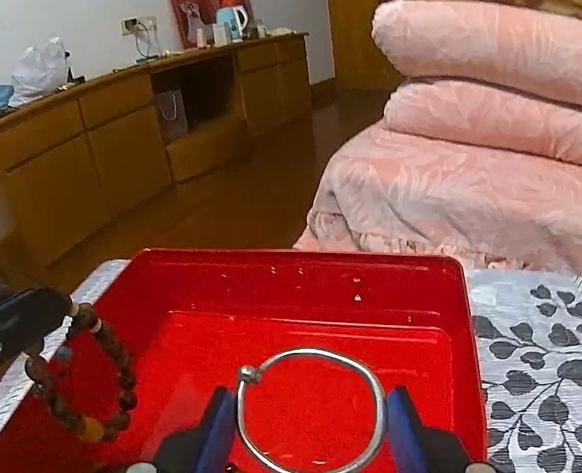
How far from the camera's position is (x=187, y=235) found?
1.519 metres

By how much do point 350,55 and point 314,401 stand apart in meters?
3.960

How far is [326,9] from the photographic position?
357.3cm

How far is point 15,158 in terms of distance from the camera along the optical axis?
1.212m

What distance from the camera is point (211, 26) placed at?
2080mm

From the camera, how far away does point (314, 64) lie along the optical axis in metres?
3.575

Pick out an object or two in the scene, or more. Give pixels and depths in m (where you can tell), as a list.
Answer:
- brown bead bracelet (81, 388)
- red tray (470, 368)
- grey leaf-patterned cloth (563, 388): 0.218 m
- wooden sideboard (125, 142): 1.615 m
- silver bangle (310, 414)

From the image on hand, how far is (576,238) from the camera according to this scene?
0.537 metres

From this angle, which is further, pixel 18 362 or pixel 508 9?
pixel 508 9

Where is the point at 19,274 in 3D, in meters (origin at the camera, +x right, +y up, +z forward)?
(-1.214, -0.123, 1.528)

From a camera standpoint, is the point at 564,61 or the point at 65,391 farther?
the point at 564,61

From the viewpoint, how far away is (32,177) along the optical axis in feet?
4.215

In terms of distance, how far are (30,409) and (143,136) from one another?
1668mm

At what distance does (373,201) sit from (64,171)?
1.239 metres

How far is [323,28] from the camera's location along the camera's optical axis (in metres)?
3.592

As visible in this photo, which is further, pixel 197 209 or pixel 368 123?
pixel 368 123

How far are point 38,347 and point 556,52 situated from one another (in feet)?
2.782

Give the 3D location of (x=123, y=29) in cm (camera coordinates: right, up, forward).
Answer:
(-92.3, 117.5, 191.9)
